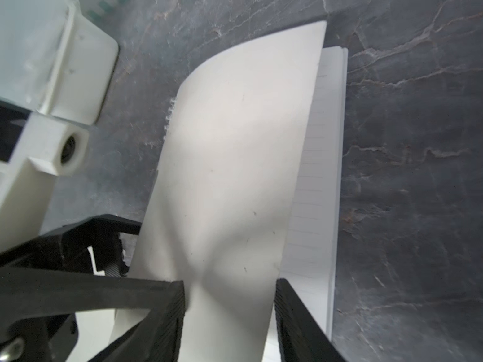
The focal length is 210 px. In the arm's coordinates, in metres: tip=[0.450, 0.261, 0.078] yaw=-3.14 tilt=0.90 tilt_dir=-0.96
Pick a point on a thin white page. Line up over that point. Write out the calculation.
Thin white page: pixel (308, 265)
Spot straight below the gripper: (283, 277)
Error right in the image: about 0.019 m
Error up in the image: about 0.009 m
Image right, in the arm's axes = (cos(yaw), sin(yaw)) = (cos(-3.14), sin(-3.14)) = (-1.000, -0.002)
Image up, in the arm's axes = (-sin(yaw), cos(yaw)) = (0.002, -1.000)
Move = error right * image right + error up * image up = 0.019 * (-1.000, -0.002) + 0.009 * (0.002, -1.000) = (-0.019, -0.009) m
Target = tip + move = (0.450, 0.261) + (-0.019, -0.009) = (0.431, 0.252) m
Length of the move = sqrt((-0.019)^2 + (-0.009)^2) = 0.021 m
Lined up already (within 0.02 m)? 0.021 >= 0.02, so no
